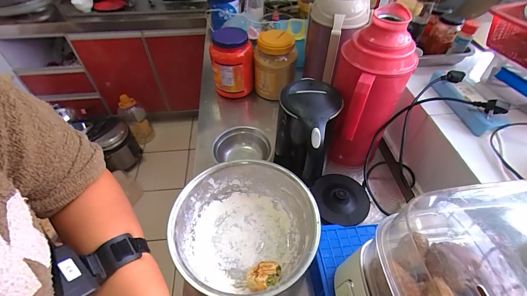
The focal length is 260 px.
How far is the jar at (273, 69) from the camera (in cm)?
88.7
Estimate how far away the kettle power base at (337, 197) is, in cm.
65.4
